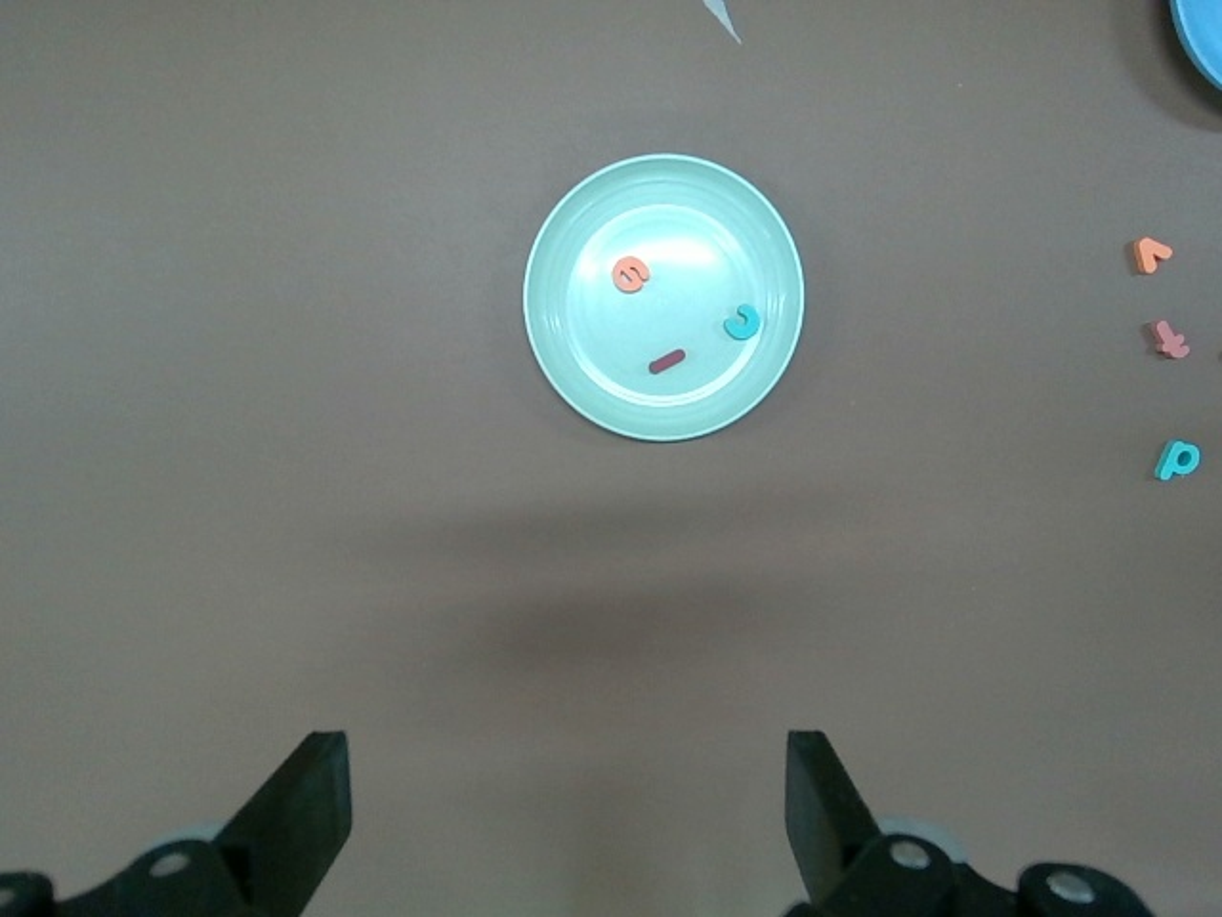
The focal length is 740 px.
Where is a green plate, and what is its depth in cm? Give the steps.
Position in the image: (715, 247)
Edge pixels: (663, 155), (663, 440)
Span in pixels = 440 - 155 = 285 px
Actual span ≈ 19.8 cm
Distance from the camera = focal length * actual span / span in pixels = 740 * 19.8 / 285 = 51.4 cm
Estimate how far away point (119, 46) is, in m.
0.513
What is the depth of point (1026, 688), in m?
0.598
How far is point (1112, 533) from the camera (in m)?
0.578
